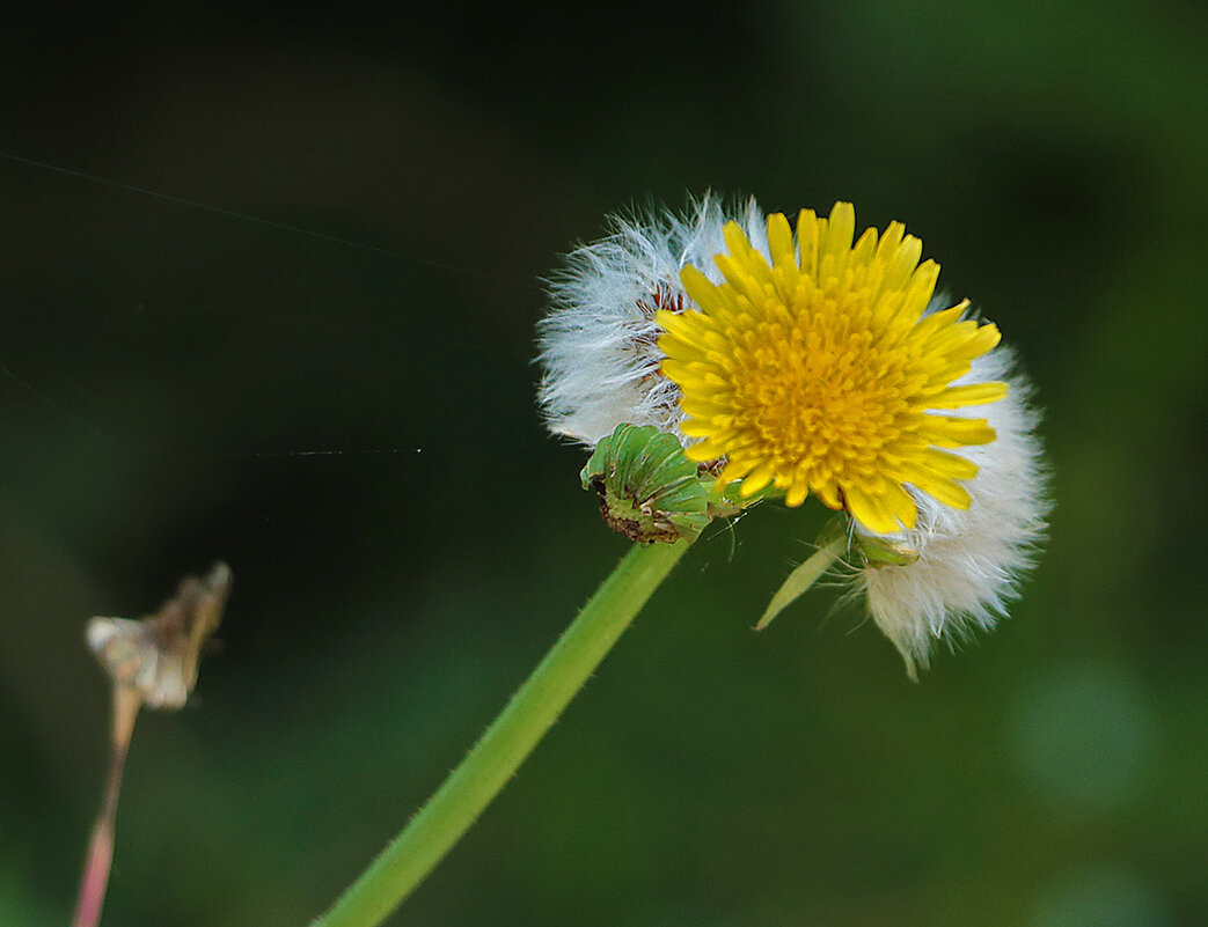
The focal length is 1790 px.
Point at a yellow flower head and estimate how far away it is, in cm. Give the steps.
Pixel: (829, 369)
Edge pixels: (683, 271), (976, 469)
Span in the image = sqrt((976 - 683)**2 + (469 - 271)**2) = 354 px
Physical span ~ 2.4 cm
Depth = focal length * physical span / span in the image = 1790 * 2.4 / 354 = 12.1 cm
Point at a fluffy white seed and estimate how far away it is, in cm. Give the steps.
Pixel: (972, 534)
Edge pixels: (908, 671), (1030, 387)
Span in the image = sqrt((1030 - 908)**2 + (671 - 387)**2) = 309 px
Physical span ~ 2.5 cm
Depth = focal length * physical span / span in the image = 1790 * 2.5 / 309 = 14.5 cm
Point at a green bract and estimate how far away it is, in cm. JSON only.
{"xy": [651, 486], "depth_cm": 11.9}
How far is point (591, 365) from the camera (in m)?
0.139
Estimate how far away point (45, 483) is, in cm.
17.8
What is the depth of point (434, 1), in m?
0.188
